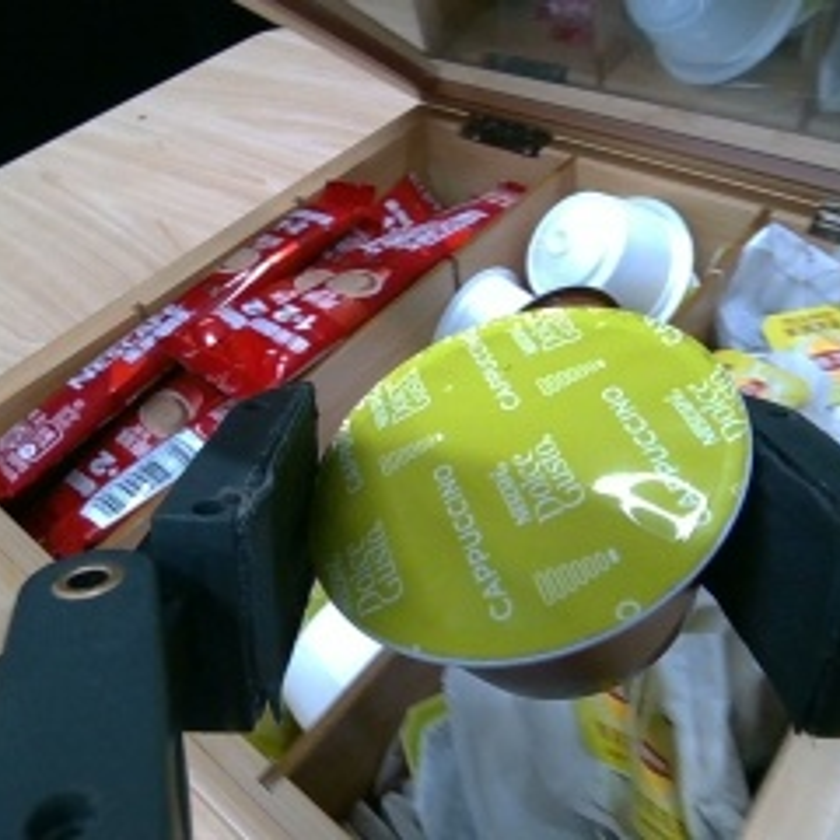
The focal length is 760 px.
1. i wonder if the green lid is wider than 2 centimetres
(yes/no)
Yes
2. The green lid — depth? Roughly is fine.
~7 centimetres
